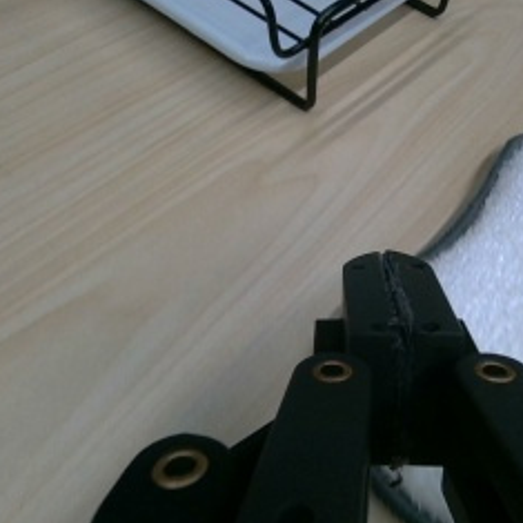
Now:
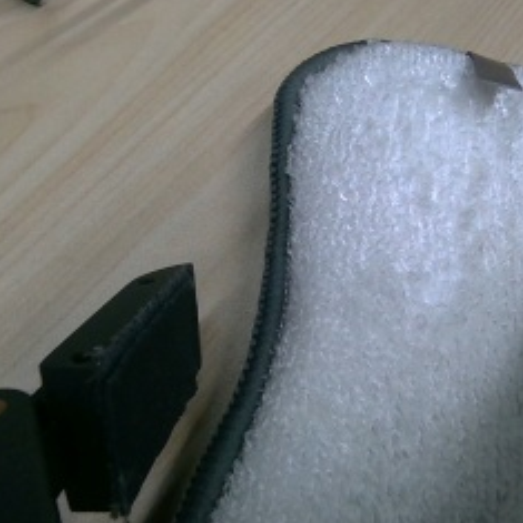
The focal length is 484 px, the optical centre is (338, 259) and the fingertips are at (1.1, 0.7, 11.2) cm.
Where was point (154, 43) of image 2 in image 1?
[383, 139]
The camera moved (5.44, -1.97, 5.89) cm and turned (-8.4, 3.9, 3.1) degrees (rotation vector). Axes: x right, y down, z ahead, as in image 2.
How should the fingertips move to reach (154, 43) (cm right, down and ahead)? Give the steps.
Match in image 1: (383, 139)
Lens distortion: small
Corrected for the turn = (383, 139) rotated by (8.4, -3.9, -3.1) degrees = (342, 59)
Shift in x = 342 − 154 = 188 px
Pixels from centre = 342 − 338 = 4 px
Depth = (focal length × move right − pixels from centre × move ahead) ÷ shift = (484 × 5.44 − 4 × 5.89) ÷ 188 = (2632.96 − 23.56) ÷ 188 = 2609.4 ÷ 188 = 13.9 cm
Right of the camera = (x − centre x) × depth ÷ focal length = (154 − 338) × 13.9 ÷ 484 = -5.3 cm
Down from the camera = (y − centre y) × depth ÷ focal length = (43 − 259) × 13.9 ÷ 484 = -6.2 cm
From the fingertips = (right, down, depth) − fingertips = (-5.3, -6.2, 13.9) − (1.1, 0.7, 11.2) = (-6.4, -6.9, 2.7) cm
Between the fingers? no
